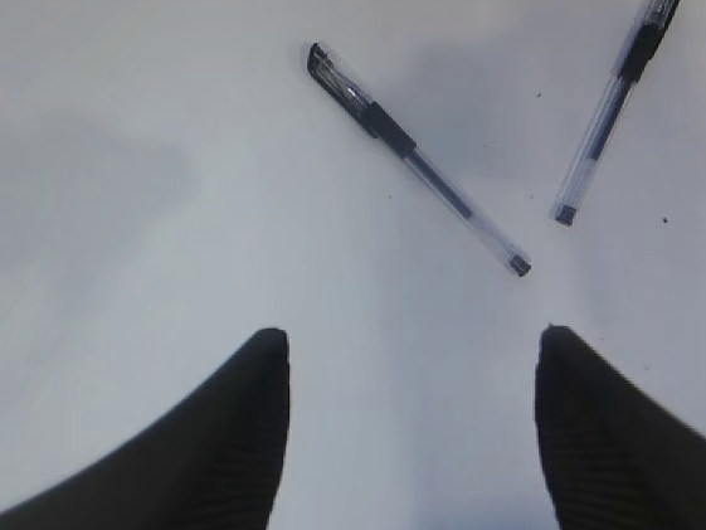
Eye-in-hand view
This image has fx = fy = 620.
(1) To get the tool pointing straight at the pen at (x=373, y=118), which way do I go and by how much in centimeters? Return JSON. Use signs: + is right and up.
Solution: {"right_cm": -1.8, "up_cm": 0.6}
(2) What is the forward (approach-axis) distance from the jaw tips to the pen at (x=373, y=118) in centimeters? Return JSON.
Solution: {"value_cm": 19.2}
